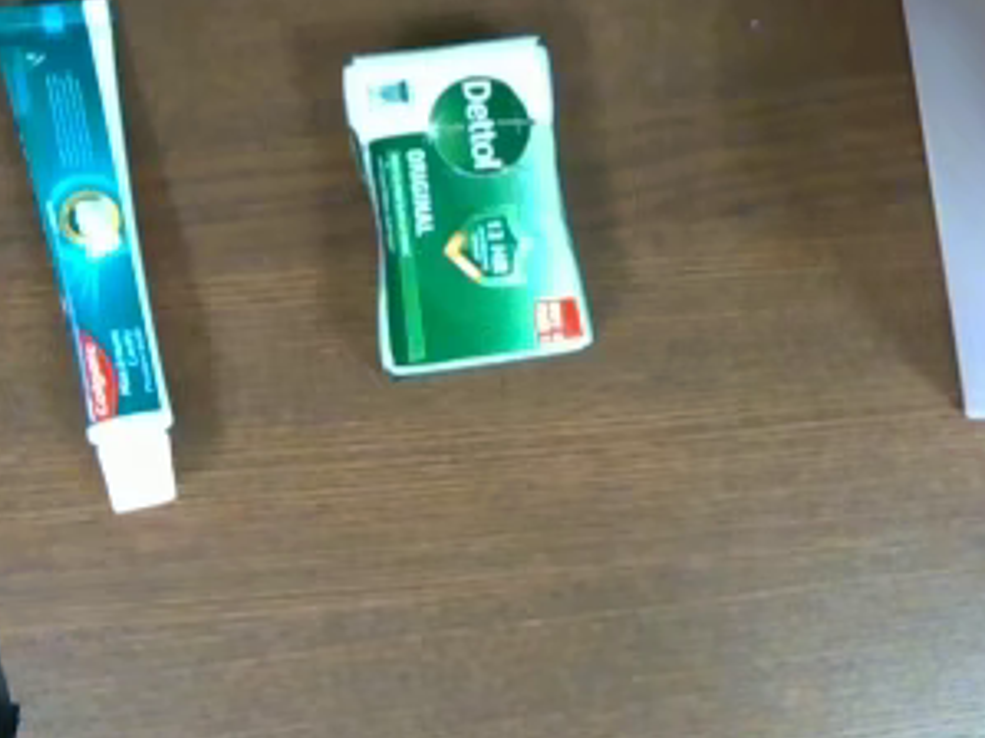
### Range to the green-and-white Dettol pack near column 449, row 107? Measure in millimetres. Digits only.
286

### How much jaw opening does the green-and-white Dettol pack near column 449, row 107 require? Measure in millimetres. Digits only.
49

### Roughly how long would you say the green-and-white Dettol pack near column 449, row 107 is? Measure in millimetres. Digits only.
85

